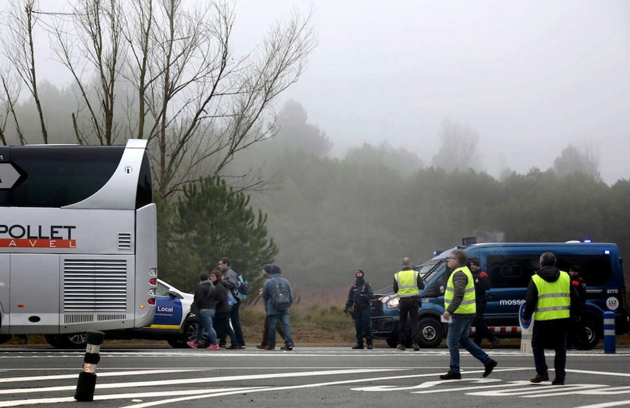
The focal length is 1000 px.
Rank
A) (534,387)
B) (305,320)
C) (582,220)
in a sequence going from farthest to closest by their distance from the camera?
(582,220)
(305,320)
(534,387)

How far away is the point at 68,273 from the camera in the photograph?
1777cm

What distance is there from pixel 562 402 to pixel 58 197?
34.8ft

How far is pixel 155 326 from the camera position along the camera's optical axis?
21469 mm

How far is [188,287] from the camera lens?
3017 centimetres

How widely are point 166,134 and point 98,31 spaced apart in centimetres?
463

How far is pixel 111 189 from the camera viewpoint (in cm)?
1786

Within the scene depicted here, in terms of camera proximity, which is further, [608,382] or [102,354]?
[102,354]

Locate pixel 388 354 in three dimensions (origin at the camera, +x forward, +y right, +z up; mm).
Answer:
(19312, 1409, -2901)

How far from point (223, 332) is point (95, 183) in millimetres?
5124

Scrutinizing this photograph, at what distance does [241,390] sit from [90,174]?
7.84 metres

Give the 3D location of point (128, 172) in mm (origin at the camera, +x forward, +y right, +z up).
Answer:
(18016, -3364, 567)

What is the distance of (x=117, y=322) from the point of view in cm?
1783

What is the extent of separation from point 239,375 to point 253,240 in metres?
21.2

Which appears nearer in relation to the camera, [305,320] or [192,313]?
[192,313]

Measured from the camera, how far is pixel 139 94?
35.6 meters

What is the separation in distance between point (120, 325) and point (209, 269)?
46.9ft

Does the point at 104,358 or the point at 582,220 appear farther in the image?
the point at 582,220

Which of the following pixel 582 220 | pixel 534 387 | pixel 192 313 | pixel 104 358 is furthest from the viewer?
pixel 582 220

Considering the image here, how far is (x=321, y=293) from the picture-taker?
40250 millimetres

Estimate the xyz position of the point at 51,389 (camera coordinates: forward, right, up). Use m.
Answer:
(11.02, -2.91, -2.04)

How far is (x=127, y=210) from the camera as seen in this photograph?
701 inches

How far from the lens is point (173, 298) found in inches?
861
